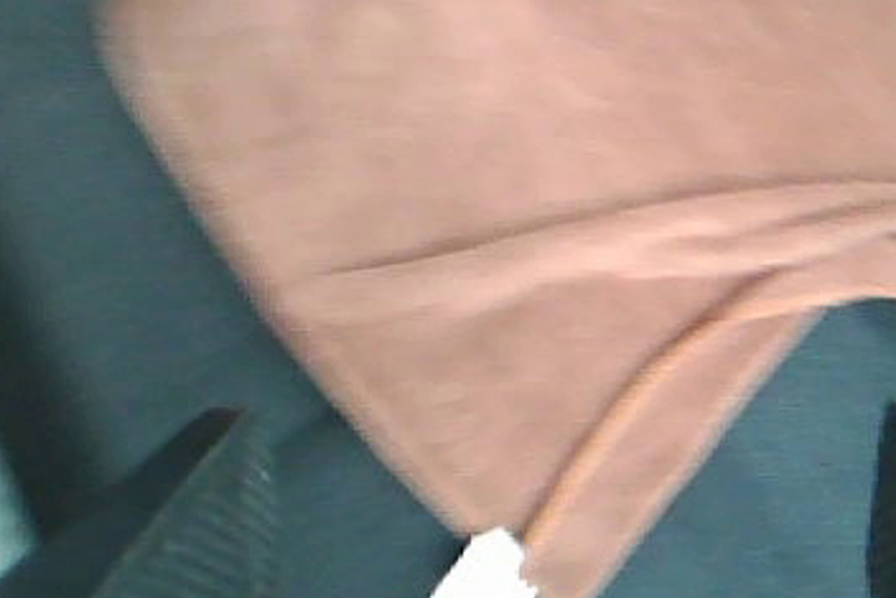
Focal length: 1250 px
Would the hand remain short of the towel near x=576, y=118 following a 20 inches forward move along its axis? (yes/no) No
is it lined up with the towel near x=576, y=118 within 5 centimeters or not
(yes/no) No
